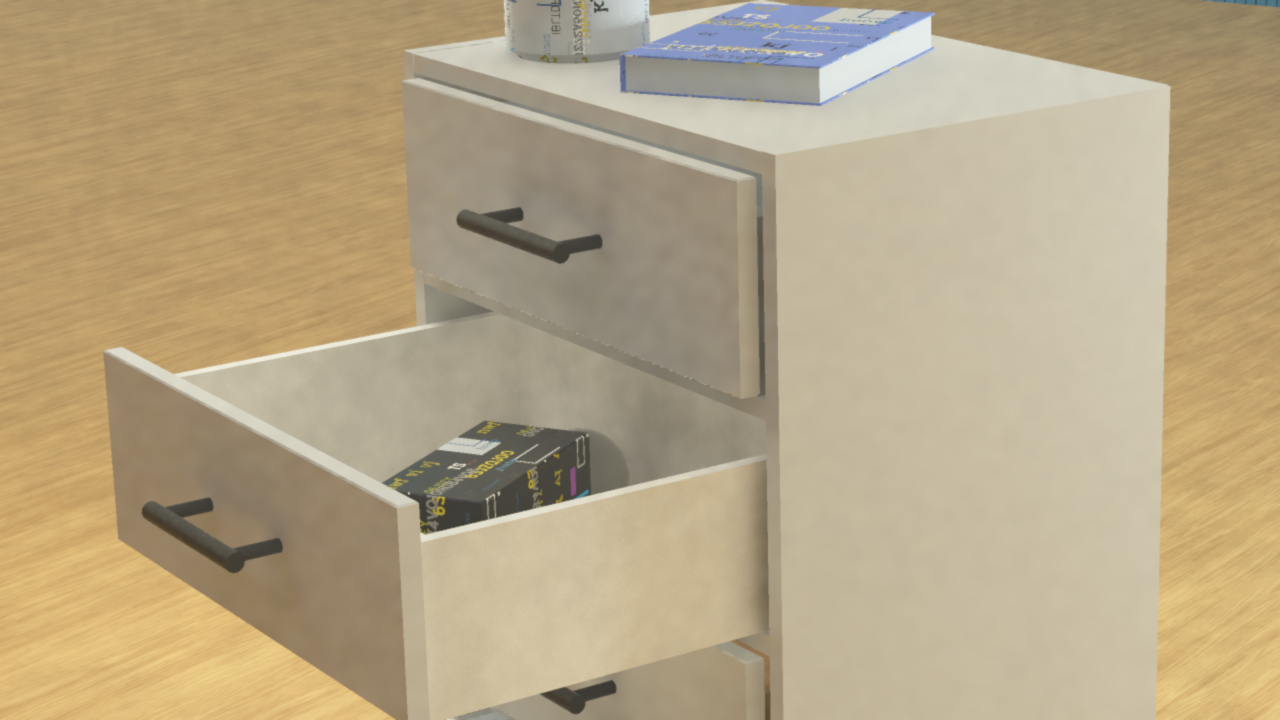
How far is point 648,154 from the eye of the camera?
5.120 ft

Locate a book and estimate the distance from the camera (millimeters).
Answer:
(777,54), 1630 millimeters

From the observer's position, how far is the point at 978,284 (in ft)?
5.17

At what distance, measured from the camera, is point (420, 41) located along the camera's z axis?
4795mm

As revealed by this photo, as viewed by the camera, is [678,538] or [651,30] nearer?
[678,538]

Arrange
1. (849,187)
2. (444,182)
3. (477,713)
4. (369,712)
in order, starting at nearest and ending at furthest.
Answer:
1. (849,187)
2. (444,182)
3. (477,713)
4. (369,712)

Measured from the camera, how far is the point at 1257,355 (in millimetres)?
2982

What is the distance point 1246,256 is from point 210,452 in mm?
1981

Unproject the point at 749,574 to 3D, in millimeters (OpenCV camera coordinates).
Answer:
(57, 111, 1560)

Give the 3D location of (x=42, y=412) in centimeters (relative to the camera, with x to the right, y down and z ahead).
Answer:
(-57.8, 5.1, 290.7)

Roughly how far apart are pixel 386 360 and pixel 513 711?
0.22 meters

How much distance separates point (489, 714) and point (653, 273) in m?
0.43

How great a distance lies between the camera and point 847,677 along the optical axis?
1587 mm

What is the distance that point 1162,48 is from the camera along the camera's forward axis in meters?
4.57

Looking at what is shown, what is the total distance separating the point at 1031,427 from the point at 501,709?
0.39 meters

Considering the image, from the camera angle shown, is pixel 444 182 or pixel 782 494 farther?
pixel 444 182

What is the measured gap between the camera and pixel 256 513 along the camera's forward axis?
61.61 inches

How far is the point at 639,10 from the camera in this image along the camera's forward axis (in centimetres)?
174.2
